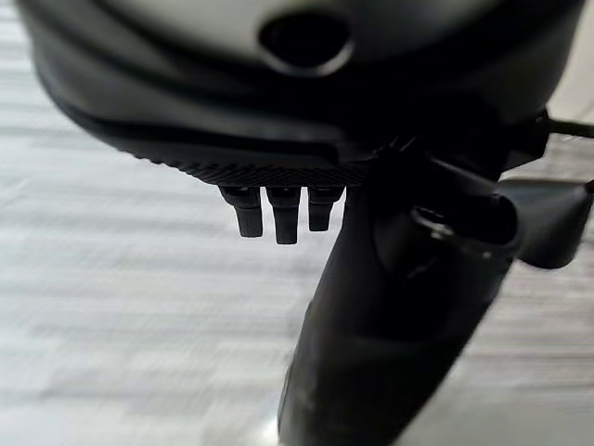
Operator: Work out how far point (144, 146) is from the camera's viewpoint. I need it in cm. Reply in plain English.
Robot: The camera's distance to point (144, 146) comes out to 6.4cm.
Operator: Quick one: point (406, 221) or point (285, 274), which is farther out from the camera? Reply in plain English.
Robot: Between point (285, 274) and point (406, 221), the one lying at greater depth is point (285, 274).
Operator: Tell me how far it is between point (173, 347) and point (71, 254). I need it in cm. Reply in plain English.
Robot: In the real scene, point (173, 347) and point (71, 254) are separated by 26.5cm, point to point.
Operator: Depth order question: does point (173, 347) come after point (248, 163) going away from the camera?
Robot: Yes
